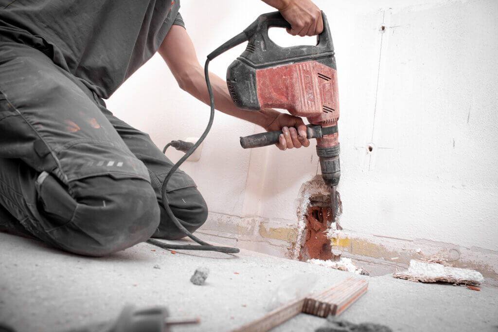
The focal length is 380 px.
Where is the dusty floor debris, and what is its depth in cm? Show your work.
Pixel: (438, 273)
Edge pixels: (395, 271), (483, 277)
Apparent span = sqrt((483 - 395)**2 + (277 - 271)**2) = 88 px
True span ~ 23.0 cm
Distance = focal length * true span / apparent span = 380 * 23.0 / 88 = 99.3 cm
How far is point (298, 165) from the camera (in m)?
1.310
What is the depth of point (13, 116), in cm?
76.4
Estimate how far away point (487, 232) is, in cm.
105.4
